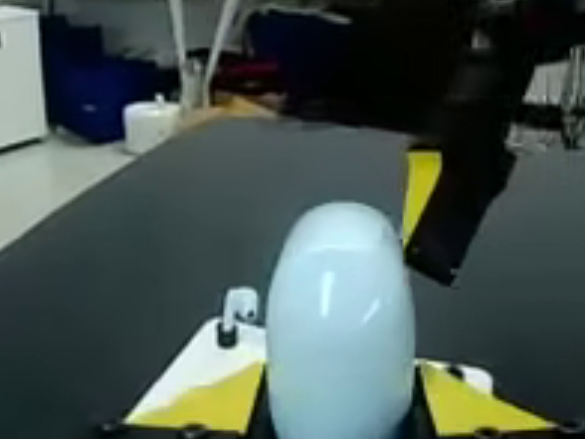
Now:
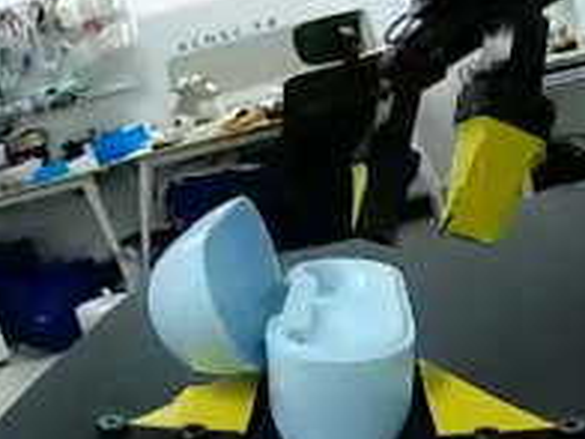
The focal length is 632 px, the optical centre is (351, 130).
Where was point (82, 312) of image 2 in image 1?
[130, 112]
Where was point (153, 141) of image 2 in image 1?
out of view
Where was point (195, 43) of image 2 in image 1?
out of view
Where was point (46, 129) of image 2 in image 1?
out of view
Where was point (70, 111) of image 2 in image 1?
out of view
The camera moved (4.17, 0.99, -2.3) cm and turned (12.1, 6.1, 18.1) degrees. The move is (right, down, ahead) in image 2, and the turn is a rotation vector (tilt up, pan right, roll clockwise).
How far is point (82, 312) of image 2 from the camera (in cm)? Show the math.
Match in image 1: (130, 112)
Lens distortion: too large to triangulate
Estimated depth: about 248.7 cm
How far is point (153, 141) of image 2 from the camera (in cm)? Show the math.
Match in image 1: out of view, so can't triangulate
Estimated depth: about 287.7 cm
